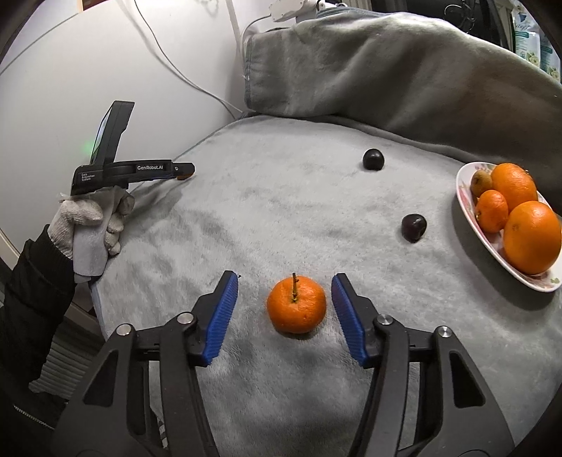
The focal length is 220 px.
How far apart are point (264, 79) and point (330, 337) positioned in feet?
1.437

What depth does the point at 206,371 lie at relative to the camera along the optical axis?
0.114 meters

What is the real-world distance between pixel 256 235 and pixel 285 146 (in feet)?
0.584

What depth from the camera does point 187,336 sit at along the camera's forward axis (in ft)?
0.215

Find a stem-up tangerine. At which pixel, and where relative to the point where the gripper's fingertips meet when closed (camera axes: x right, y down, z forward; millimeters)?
(296, 305), offset (7, 11, -13)

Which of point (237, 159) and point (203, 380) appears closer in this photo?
point (203, 380)

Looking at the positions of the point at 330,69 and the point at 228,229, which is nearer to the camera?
the point at 228,229

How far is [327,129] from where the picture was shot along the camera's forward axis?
33.8 cm

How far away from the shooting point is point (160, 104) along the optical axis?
0.312 m

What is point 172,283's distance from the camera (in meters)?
0.172

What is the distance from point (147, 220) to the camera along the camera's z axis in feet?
0.815

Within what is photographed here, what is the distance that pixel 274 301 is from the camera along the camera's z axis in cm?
12.3

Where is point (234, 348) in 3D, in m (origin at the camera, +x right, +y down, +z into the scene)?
(-0.033, 0.086, 0.125)

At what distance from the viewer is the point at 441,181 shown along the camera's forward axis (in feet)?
0.681

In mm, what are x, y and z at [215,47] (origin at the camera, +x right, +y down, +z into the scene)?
(-142, -368, 332)

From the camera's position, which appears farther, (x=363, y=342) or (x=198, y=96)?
(x=198, y=96)

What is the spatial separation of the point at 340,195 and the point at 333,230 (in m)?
0.050

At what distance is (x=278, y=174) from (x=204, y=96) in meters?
0.280
